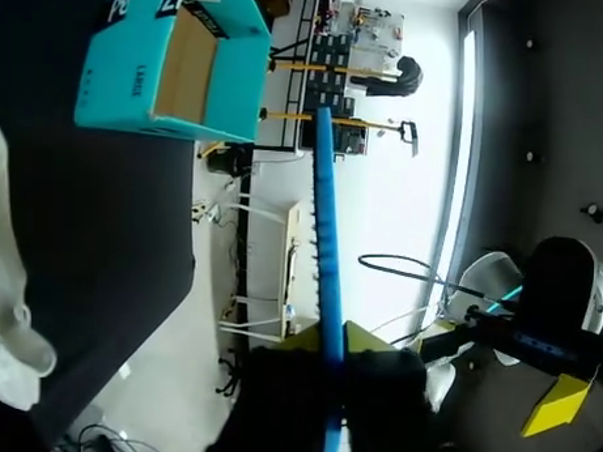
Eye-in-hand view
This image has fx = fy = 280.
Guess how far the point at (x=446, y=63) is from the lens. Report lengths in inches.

106.2

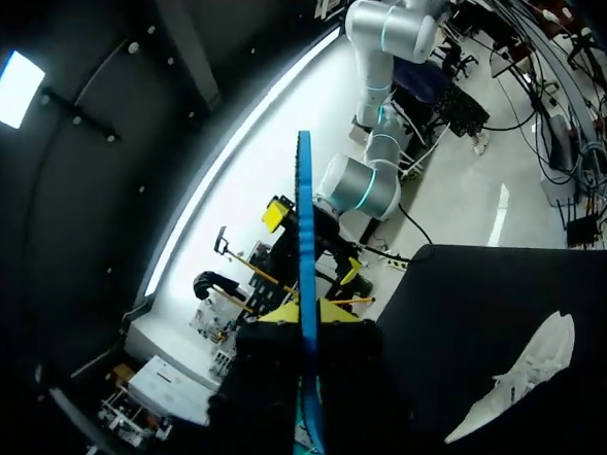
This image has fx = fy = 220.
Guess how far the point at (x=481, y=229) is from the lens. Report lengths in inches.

47.1

